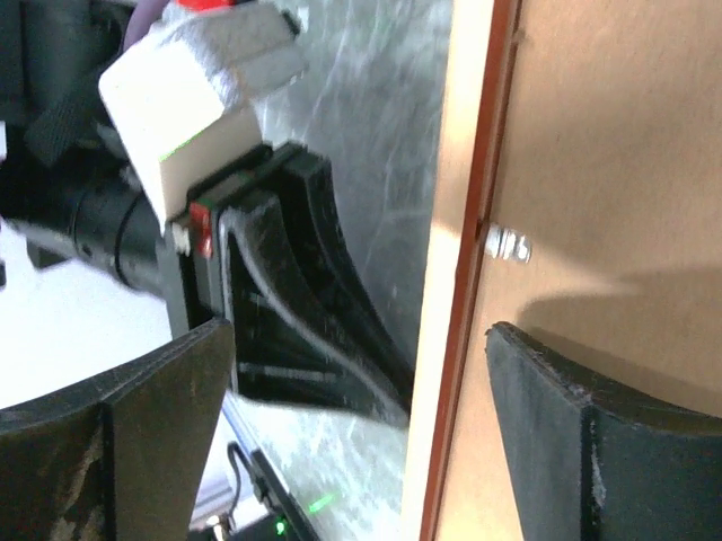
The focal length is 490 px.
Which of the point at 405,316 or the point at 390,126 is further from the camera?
the point at 405,316

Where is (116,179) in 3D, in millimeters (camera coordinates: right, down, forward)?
(-102, -38, 208)

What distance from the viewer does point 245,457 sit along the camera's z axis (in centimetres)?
58.7

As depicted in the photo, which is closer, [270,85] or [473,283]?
[270,85]

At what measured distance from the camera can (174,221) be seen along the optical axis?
168mm

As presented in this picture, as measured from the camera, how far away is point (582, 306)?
0.131 meters

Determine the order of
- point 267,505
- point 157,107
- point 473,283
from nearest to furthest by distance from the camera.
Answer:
point 157,107 → point 473,283 → point 267,505

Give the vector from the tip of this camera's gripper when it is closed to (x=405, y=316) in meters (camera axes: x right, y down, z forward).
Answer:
(0.021, 0.003, 0.075)

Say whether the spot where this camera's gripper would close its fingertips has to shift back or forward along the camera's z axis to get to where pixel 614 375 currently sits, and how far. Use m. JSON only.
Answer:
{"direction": "back", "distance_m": 0.021}

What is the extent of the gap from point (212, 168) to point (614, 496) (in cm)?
15.6

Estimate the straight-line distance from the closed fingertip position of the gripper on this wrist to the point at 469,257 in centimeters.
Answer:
4.3

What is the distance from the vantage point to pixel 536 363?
101 mm

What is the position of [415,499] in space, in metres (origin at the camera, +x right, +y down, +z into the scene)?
(0.025, 0.106, 0.224)

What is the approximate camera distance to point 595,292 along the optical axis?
12.7 cm

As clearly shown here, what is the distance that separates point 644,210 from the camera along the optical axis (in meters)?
0.109

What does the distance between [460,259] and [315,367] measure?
8.8 centimetres

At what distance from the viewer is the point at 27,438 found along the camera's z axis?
6.3cm

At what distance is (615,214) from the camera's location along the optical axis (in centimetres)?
11.6

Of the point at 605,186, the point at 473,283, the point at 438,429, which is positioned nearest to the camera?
the point at 605,186

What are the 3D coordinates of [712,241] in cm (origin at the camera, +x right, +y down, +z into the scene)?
(7.4, -0.6, 10.0)

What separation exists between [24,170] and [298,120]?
127mm

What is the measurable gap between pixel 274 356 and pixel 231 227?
69 mm

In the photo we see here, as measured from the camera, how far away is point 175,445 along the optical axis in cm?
10.7

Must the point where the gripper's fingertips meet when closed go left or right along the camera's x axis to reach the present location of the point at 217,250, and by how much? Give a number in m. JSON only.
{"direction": "left", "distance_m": 0.050}

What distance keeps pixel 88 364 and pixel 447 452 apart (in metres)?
0.555

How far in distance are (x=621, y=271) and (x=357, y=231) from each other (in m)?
0.141

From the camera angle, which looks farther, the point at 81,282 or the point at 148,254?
the point at 81,282
